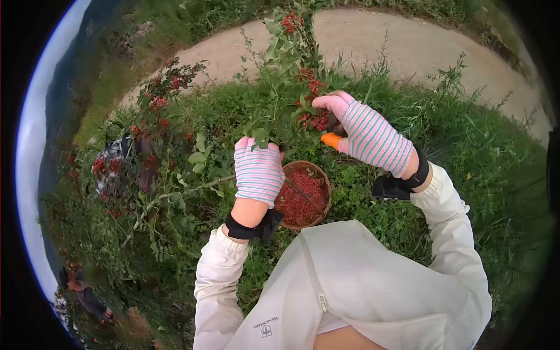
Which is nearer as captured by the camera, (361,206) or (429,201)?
(429,201)

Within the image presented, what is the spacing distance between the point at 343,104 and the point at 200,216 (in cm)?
142.8

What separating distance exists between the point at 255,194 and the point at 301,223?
3.162 feet

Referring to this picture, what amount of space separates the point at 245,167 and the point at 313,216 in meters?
0.980

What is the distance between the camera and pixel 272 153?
294 mm

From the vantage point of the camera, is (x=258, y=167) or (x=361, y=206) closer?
(x=258, y=167)

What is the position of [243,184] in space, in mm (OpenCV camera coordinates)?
(-76, 22, 290)

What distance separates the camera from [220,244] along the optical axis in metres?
0.276

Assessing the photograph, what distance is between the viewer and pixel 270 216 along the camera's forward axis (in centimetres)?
31.0

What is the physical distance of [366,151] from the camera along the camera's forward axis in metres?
0.216

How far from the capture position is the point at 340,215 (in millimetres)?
1221

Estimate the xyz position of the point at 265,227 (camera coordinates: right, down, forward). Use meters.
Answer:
(-0.042, 0.098, 0.303)

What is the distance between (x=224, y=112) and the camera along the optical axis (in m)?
1.290

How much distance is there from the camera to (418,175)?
0.204 m

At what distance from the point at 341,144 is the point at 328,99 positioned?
0.069 metres

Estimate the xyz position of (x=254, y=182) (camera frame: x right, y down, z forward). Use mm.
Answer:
(-57, 18, 286)

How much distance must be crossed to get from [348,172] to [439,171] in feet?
2.916

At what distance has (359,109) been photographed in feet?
0.681

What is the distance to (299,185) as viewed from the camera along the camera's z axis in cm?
120.6

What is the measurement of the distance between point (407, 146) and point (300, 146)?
969mm
